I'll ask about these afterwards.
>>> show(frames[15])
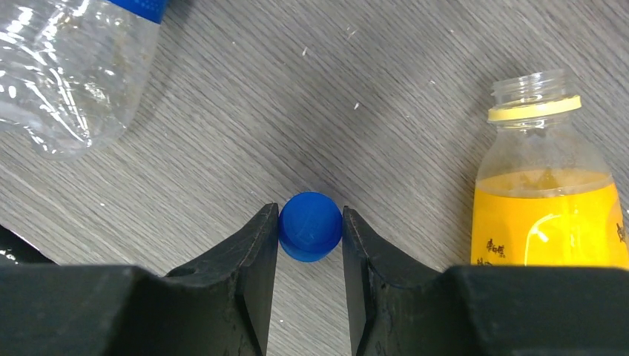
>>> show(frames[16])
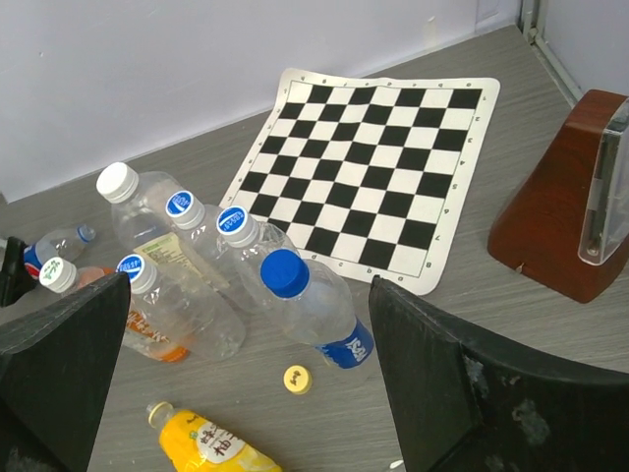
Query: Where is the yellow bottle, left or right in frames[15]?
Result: right
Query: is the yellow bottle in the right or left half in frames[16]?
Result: left
